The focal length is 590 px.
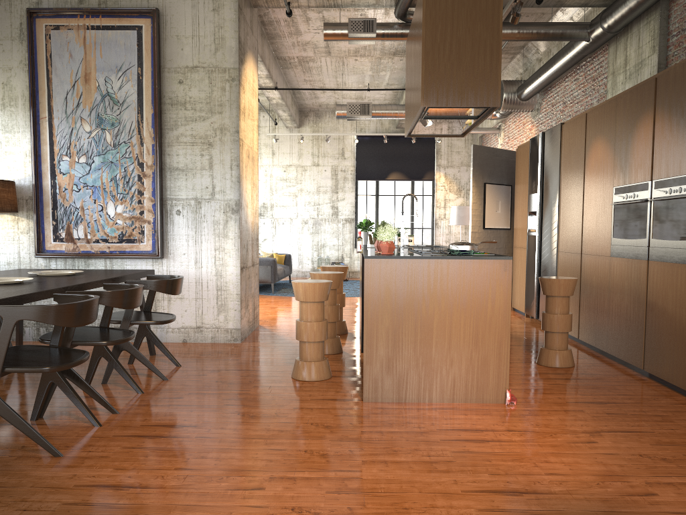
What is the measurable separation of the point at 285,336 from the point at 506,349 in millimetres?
3870

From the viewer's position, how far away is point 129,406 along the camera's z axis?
195 inches

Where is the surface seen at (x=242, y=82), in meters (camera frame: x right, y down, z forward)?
(-1.31, -2.54, 7.77)

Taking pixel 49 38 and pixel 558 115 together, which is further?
pixel 558 115

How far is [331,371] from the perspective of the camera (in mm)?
6205

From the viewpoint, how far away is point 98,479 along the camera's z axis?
3.50 metres

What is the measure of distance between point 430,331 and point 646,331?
2500 mm

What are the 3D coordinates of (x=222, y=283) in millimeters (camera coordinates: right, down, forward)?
(-1570, 95, 7708)

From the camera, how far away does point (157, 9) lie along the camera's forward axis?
7.36 meters

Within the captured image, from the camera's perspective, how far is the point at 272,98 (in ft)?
47.3

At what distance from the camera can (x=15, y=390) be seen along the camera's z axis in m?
5.41

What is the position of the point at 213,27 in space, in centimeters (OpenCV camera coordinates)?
(-163, -313, 747)

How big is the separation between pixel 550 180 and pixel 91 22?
6674 mm

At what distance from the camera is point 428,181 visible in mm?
18696

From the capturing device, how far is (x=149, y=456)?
152 inches

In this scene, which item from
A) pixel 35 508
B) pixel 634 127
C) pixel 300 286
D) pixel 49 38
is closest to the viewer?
pixel 35 508

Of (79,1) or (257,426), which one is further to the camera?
(79,1)

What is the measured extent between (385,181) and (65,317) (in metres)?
15.6

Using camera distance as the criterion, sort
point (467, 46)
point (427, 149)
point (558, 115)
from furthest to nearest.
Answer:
1. point (427, 149)
2. point (558, 115)
3. point (467, 46)

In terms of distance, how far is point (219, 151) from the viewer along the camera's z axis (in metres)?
7.58

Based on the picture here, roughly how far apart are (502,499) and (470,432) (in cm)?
108

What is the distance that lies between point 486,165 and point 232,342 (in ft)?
21.2

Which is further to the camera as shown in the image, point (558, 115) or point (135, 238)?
point (558, 115)
